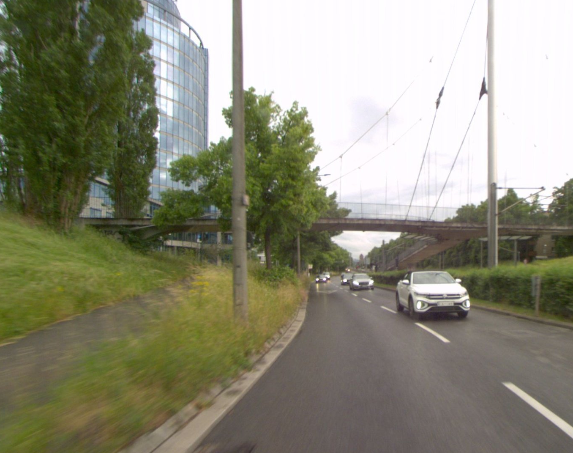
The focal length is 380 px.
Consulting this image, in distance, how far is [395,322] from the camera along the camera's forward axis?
11.8 metres

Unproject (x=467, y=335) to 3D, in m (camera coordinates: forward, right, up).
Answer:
(8.32, 4.36, -2.60)

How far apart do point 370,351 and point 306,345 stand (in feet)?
6.04

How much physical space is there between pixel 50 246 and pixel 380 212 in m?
20.2

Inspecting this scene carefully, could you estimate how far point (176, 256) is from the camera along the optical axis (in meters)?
32.1

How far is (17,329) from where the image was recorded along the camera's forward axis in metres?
8.52

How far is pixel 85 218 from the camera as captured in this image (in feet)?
96.9

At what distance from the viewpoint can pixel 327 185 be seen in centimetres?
3445

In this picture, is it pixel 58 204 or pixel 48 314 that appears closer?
pixel 48 314

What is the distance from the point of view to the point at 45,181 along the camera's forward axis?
20.2 meters

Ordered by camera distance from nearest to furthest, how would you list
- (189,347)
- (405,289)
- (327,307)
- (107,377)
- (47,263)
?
(107,377), (189,347), (405,289), (47,263), (327,307)

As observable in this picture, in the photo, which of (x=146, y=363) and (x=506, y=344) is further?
(x=506, y=344)

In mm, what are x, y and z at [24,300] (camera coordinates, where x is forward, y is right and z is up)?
(9987, -5402, -1680)

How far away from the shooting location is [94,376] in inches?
192

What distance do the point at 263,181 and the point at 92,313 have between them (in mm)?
9393

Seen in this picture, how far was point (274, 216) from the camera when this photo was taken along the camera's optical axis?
811 inches

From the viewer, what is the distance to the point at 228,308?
8.79 metres

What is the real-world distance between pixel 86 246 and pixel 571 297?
758 inches

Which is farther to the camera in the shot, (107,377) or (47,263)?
(47,263)

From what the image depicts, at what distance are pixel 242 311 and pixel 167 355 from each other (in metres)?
3.08

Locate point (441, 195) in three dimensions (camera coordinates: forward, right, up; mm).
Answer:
(52787, 22684, 4796)

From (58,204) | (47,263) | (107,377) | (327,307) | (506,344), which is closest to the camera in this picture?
(107,377)

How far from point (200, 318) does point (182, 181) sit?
504 inches
